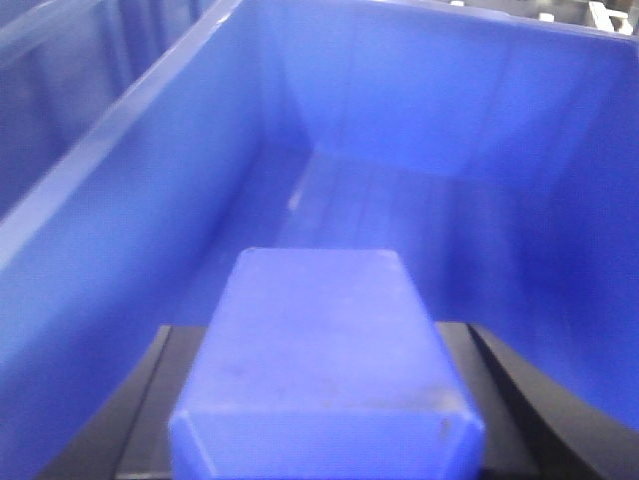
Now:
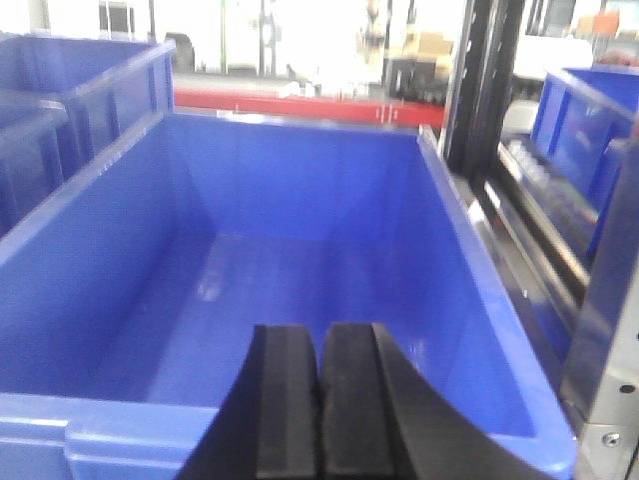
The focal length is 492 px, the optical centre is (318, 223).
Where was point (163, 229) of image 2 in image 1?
[246, 146]
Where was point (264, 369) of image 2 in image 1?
on the gripper
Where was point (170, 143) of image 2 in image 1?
[262, 25]
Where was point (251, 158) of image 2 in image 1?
[371, 56]
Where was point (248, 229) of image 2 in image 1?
[353, 151]
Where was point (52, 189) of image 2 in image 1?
[108, 79]
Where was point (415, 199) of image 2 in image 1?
[621, 150]
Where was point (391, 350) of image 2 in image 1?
on the gripper
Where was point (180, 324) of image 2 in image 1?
hidden
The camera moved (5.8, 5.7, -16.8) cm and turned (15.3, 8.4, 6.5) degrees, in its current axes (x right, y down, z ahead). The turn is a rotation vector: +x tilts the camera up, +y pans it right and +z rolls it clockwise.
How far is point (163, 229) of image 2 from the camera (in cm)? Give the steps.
In image 1: (246, 146)
Lens distortion: small
Without the rotation = (246, 146) rotated by (-15.3, -8.4, -6.5) degrees = (169, 291)
Parallax in y = 291 − 229 = 62 px
Pixels from centre = 291 − 223 = 68 px
Depth = (focal length × move down − pixels from centre × move ahead) / parallax = (492 × 5.7 − 68 × (-16.8)) / 62 = (2804.4 − (-1142.4)) / 62 = 3946.8 / 62 = 63.7 cm
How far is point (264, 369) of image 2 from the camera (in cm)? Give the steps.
In image 1: it moves with the camera, so can't triangulate
Depth by eye ≈ 9.4 cm
